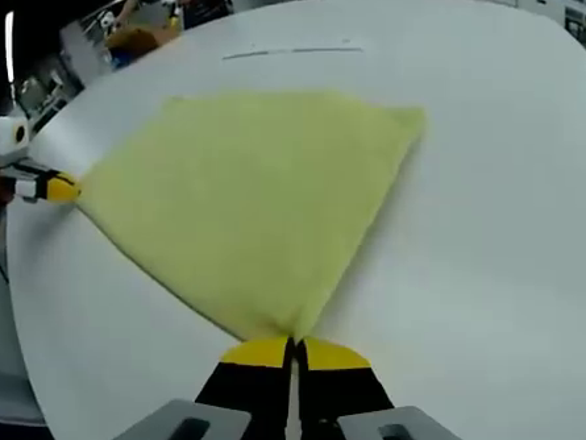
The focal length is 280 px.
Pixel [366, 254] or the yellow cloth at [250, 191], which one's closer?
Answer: pixel [366, 254]
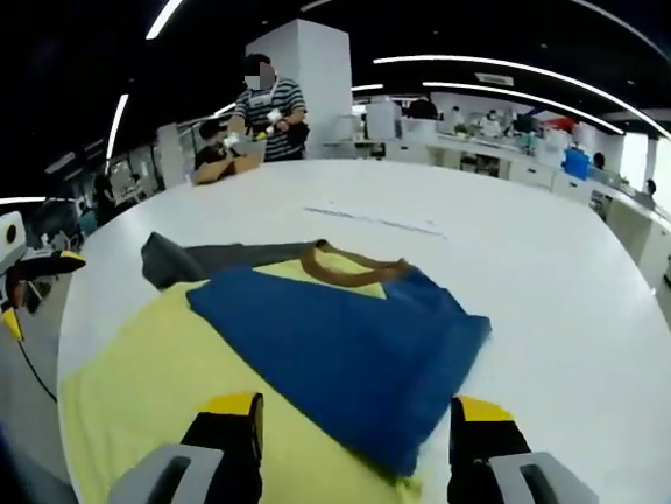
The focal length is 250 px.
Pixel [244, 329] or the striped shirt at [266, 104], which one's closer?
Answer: pixel [244, 329]
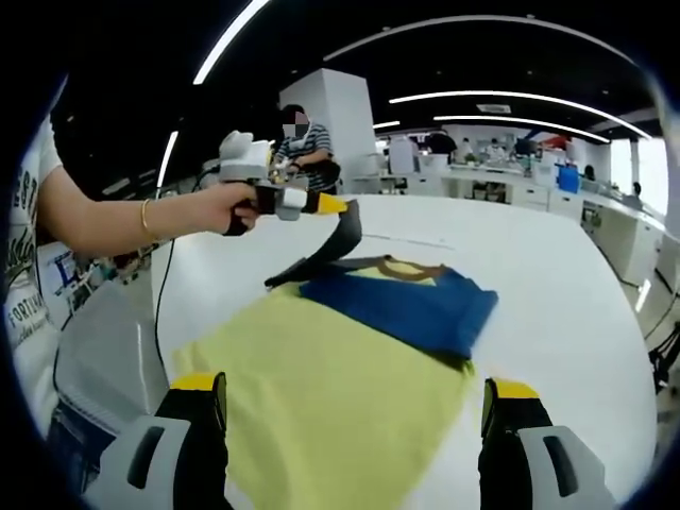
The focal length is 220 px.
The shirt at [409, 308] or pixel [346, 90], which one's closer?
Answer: the shirt at [409, 308]
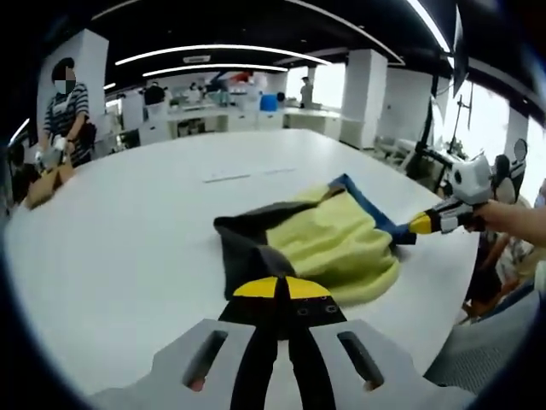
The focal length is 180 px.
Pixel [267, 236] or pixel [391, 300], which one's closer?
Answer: pixel [391, 300]
